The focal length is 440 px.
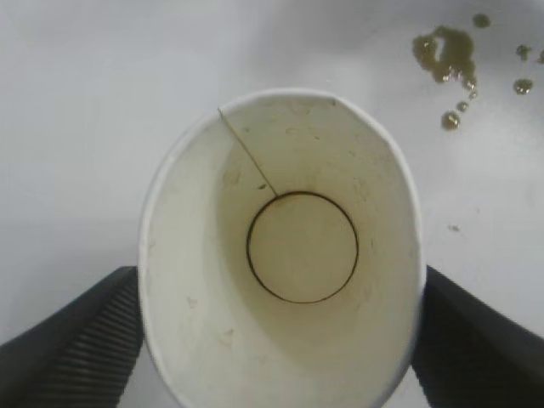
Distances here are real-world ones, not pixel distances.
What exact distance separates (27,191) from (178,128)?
9.7 centimetres

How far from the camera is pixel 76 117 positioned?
0.897 feet

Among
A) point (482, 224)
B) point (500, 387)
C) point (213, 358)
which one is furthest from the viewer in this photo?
point (482, 224)

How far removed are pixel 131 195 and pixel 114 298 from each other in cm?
17.2

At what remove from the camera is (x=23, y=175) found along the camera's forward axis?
10.53 inches

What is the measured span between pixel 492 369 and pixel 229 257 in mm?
119

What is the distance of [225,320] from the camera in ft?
0.51

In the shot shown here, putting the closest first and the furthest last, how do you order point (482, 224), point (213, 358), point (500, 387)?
point (500, 387)
point (213, 358)
point (482, 224)

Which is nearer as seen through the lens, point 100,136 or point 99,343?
point 99,343

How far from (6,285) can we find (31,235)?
0.105 ft

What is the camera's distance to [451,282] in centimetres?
10.5

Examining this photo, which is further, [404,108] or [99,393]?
[404,108]

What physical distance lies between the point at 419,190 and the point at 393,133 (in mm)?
37

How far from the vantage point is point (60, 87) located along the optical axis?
0.904 feet

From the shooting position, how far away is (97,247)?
0.26m

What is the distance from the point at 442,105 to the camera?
0.849ft

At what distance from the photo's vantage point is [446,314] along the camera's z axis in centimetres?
9.8

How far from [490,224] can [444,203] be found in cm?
2.8

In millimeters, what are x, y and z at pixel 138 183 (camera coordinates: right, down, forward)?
(-84, -6, 266)

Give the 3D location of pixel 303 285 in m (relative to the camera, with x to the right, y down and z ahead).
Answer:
(0.012, 0.043, 0.206)

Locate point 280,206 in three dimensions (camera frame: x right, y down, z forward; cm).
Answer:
(0.1, 0.7, 21.1)

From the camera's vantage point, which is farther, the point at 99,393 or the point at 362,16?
the point at 362,16

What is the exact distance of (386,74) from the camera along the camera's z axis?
0.26 m
